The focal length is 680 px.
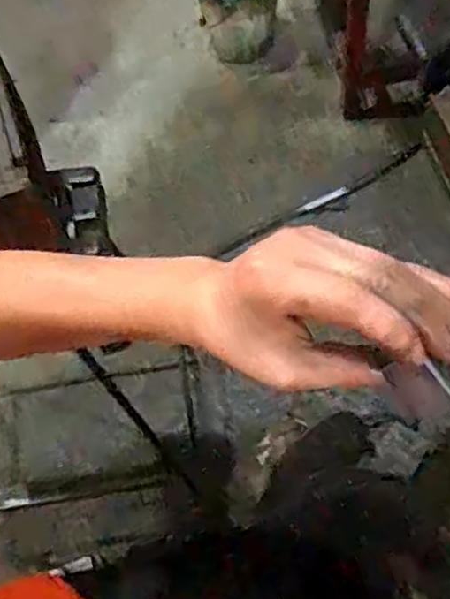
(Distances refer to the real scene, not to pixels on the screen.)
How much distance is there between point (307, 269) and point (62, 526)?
34.76 inches

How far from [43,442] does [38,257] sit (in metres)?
1.137

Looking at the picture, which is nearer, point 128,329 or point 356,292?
point 356,292

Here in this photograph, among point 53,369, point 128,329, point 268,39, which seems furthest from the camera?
point 268,39

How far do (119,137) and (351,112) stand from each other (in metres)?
0.647

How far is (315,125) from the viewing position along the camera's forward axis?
1788 mm

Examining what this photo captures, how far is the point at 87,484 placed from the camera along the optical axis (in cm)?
105.9

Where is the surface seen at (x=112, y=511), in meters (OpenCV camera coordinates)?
(-0.167, 0.314, 1.052)

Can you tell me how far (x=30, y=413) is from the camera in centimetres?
144.1

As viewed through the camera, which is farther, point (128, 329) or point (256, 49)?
point (256, 49)

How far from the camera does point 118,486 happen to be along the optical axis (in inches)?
41.93

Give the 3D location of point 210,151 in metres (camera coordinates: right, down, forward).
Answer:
(-0.038, -0.418, 1.865)

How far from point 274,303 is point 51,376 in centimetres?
121.9

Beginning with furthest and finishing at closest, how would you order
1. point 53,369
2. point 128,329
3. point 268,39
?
point 268,39 → point 53,369 → point 128,329

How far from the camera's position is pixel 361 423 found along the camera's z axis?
1.098 metres

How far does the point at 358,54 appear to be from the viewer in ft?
5.417

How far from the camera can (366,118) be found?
1.702 m

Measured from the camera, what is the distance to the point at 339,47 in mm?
1687

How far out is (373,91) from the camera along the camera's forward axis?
1.666m

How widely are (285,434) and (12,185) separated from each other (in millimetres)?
593

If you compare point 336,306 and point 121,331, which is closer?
point 336,306

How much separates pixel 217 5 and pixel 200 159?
0.414 m

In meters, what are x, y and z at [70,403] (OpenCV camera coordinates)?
(-0.319, 0.211, 1.445)
